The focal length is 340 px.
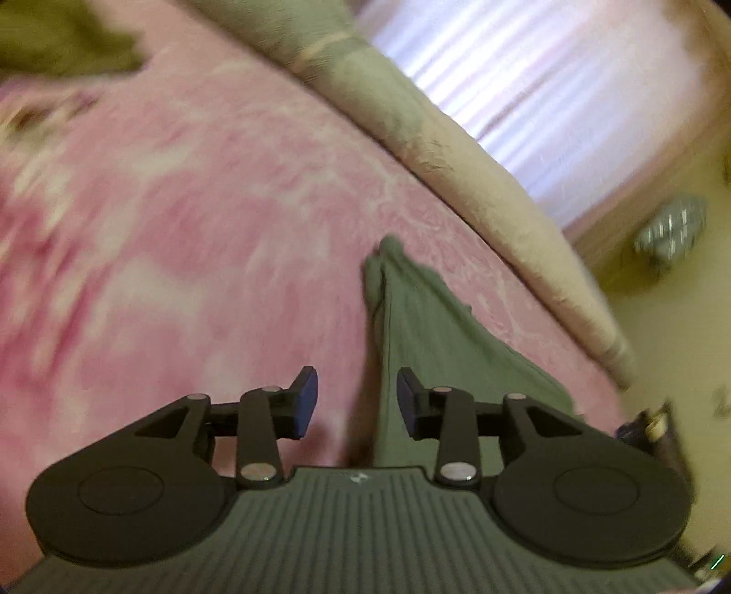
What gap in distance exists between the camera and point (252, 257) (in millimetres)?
230

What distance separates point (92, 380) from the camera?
0.12m

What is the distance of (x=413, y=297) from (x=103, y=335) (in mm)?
252

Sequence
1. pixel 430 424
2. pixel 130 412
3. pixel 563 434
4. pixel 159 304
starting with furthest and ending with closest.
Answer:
pixel 159 304
pixel 130 412
pixel 430 424
pixel 563 434

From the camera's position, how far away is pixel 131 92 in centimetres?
23.2

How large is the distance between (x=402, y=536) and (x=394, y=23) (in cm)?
178.8

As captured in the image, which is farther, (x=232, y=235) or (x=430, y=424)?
(x=232, y=235)

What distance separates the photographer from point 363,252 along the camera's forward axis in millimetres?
338

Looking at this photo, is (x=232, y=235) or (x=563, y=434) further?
(x=232, y=235)

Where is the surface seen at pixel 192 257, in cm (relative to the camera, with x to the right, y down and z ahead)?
(-10.2, -2.7, 19.3)

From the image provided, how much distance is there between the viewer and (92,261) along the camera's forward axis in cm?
14.2

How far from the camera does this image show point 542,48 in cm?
117.6

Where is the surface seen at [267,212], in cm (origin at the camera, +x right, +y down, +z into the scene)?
(-7.5, -7.3, 26.9)

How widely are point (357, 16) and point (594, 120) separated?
134.8 cm

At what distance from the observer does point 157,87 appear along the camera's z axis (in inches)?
10.38

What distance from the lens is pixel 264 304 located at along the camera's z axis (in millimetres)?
214

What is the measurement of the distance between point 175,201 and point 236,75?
33.6cm
